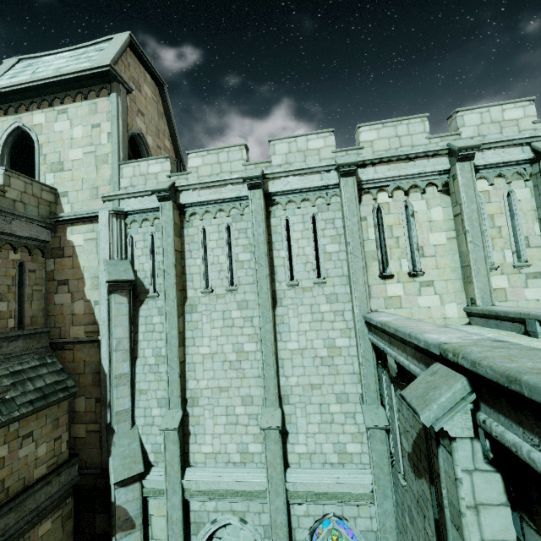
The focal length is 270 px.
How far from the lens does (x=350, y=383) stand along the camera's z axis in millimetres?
8914

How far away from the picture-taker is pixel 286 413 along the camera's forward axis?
9055 millimetres

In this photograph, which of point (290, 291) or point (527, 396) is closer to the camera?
point (527, 396)

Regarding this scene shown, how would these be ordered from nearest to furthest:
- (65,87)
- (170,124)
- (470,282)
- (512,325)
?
1. (512,325)
2. (470,282)
3. (65,87)
4. (170,124)

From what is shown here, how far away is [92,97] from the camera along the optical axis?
11352 millimetres

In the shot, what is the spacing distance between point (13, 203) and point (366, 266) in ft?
41.2

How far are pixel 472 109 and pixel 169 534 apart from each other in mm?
17217

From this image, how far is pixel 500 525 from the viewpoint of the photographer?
9.80ft

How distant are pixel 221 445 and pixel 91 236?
30.4 ft

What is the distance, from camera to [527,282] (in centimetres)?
864

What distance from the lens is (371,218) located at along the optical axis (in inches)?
375

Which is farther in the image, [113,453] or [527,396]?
[113,453]

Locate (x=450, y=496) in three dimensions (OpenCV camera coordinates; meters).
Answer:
(2.25, 2.82, 3.38)

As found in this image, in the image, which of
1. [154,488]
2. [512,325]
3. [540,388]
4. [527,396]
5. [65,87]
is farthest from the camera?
[65,87]

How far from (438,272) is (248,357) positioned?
7068mm

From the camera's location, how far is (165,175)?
1056cm

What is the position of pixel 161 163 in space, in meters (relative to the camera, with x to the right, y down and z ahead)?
(-4.27, -4.20, 10.62)

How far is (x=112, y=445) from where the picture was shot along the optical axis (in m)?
9.03

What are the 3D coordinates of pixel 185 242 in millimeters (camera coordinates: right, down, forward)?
(-3273, -1091, 10422)

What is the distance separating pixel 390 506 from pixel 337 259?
7540 millimetres

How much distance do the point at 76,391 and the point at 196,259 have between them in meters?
6.61

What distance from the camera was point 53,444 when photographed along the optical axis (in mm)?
9164
